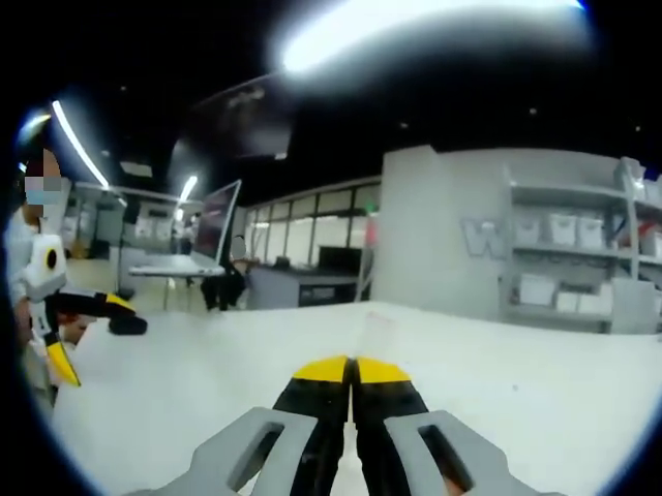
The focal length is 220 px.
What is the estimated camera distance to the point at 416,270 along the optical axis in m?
2.731

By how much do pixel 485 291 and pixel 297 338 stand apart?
112.1cm

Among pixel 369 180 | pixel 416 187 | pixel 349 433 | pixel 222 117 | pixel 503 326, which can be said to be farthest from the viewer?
pixel 369 180

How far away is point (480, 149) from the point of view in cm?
226.9

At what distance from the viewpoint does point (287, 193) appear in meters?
4.829

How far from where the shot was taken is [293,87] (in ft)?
1.598

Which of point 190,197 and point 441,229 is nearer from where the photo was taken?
point 441,229

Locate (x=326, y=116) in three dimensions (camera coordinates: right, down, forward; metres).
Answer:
(-0.260, -1.885, 2.517)

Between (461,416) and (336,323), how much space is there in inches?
19.30

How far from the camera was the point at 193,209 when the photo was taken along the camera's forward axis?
12.956 ft

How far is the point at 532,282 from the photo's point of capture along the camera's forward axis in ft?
5.214

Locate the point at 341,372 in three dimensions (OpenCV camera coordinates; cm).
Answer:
(-0.2, 5.2, 8.7)

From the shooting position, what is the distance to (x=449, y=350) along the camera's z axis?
478mm

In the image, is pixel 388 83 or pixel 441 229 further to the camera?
pixel 441 229

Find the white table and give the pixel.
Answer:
[517,403]

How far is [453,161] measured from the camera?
2504 mm

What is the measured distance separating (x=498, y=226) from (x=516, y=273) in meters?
0.665

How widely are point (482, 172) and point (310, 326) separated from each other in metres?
2.818
